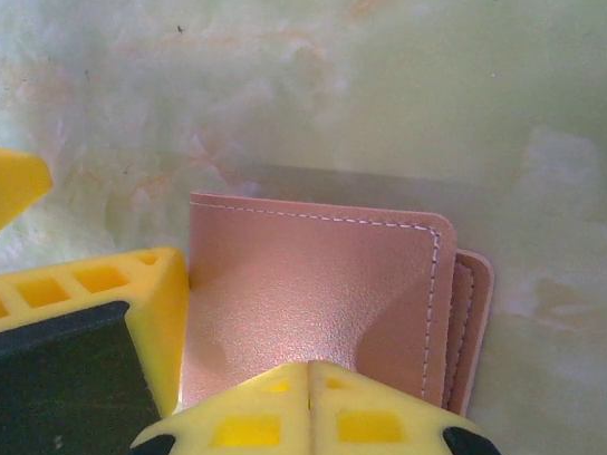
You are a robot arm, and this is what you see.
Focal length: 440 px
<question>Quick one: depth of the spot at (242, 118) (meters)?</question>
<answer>0.122 m</answer>
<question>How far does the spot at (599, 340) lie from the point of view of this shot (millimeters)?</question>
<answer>81 mm</answer>
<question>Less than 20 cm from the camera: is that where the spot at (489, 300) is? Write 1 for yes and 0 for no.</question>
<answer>1</answer>
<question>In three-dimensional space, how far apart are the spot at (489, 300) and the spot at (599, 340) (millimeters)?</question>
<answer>20 mm</answer>
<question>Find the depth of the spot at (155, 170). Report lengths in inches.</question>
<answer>5.7 in</answer>
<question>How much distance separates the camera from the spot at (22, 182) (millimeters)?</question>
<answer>170 mm</answer>
